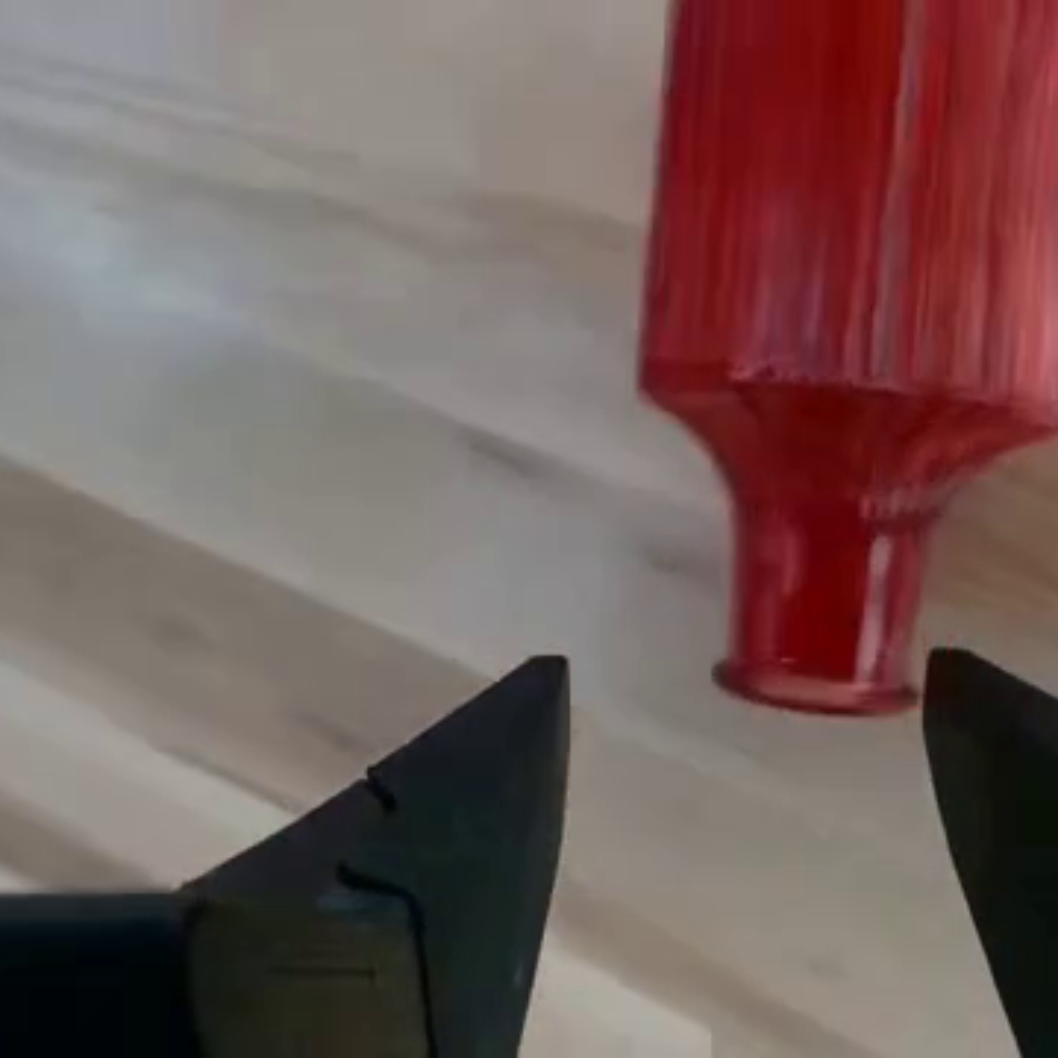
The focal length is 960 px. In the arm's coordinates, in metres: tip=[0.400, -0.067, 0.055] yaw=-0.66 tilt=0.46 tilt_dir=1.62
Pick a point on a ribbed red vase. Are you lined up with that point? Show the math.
Ribbed red vase: pixel (880, 127)
Spot straight below the gripper: (762, 682)
Error right in the picture ≈ 0.014 m
Error up in the picture ≈ 0.063 m
Picture right, in the arm's axes = (cos(yaw), sin(yaw)) = (cos(-0.66), sin(-0.66)) = (0.790, -0.613)
Picture up, in the arm's axes = (-sin(yaw), cos(yaw)) = (0.613, 0.790)
Move = error right × picture right + error up × picture up = 0.014 × (0.790, -0.613) + 0.063 × (0.613, 0.790) = (0.050, 0.041) m
Target = tip + move = (0.400, -0.067) + (0.050, 0.041) = (0.450, -0.026) m
Length of the move = √(0.050² + 0.041²) = 0.065 m
Lined up (within 0.02 m)? 0.065 ≥ 0.02, so no
